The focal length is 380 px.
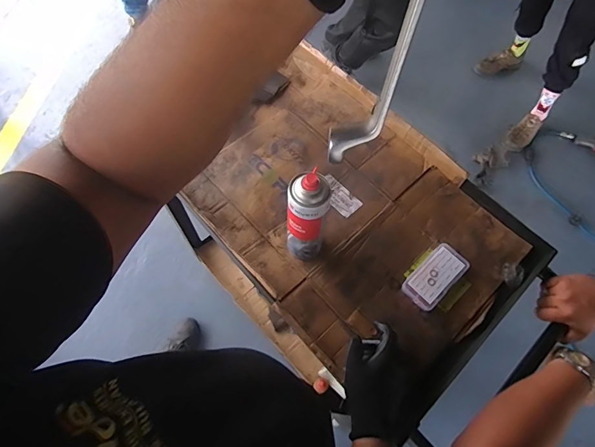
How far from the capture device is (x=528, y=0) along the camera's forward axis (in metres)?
1.701

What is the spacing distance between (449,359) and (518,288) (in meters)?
0.193

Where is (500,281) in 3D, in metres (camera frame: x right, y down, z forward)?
(0.376, 0.108, 0.706)

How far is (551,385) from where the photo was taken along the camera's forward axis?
58.7cm

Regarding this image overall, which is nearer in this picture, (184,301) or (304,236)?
(304,236)

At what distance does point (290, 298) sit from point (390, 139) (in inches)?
16.10

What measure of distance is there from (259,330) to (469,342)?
2.846 feet

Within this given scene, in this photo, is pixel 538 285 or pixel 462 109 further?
pixel 462 109

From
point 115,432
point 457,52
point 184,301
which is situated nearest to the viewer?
point 115,432

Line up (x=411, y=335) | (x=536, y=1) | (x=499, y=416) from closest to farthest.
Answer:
1. (x=499, y=416)
2. (x=411, y=335)
3. (x=536, y=1)

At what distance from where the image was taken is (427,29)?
6.884 ft

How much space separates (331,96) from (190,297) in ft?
3.135

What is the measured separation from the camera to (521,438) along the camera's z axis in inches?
21.02

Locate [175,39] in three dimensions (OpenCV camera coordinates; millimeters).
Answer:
(-62, -93, 193)

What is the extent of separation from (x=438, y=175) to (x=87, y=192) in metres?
0.697

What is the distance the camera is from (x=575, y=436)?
1344mm

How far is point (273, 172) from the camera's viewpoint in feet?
2.618

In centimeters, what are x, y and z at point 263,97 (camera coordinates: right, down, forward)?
(-7.8, -29.2, 88.2)

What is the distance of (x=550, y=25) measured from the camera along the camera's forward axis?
1.776m

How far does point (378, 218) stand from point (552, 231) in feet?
3.875

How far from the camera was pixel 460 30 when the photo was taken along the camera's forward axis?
2000mm

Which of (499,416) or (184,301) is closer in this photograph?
(499,416)

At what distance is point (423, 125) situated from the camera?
1.898 metres
